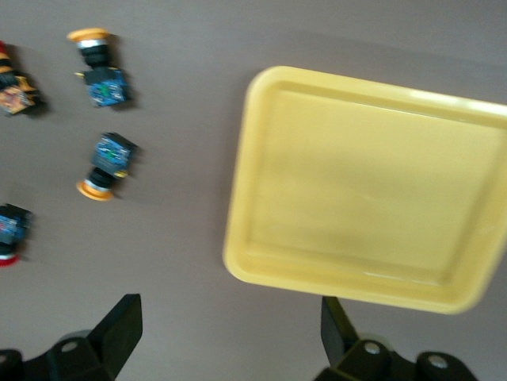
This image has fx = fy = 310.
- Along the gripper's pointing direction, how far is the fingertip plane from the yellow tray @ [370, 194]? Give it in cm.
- 22.3 cm or so.
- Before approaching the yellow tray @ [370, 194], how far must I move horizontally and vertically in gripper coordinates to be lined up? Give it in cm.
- Move the gripper 15.7 cm right and 3.0 cm up.
